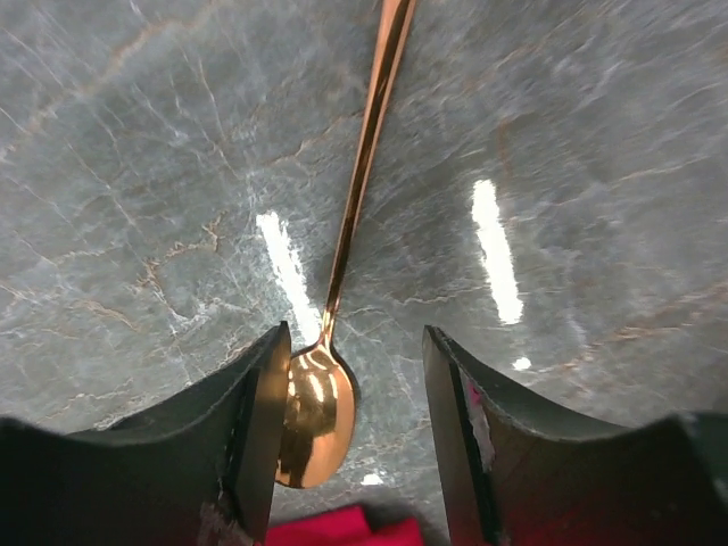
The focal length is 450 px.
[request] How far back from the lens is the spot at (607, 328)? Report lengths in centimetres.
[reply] 16.6 cm
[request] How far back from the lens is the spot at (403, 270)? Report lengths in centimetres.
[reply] 16.5 cm
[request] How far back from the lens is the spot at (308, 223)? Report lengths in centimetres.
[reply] 16.3 cm
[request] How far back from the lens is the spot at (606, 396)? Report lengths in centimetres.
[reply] 17.5 cm
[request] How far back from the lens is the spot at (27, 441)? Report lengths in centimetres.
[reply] 3.7 cm
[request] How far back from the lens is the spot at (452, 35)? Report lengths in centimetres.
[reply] 13.8 cm
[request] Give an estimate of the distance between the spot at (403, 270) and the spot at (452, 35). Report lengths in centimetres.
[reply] 7.9 cm
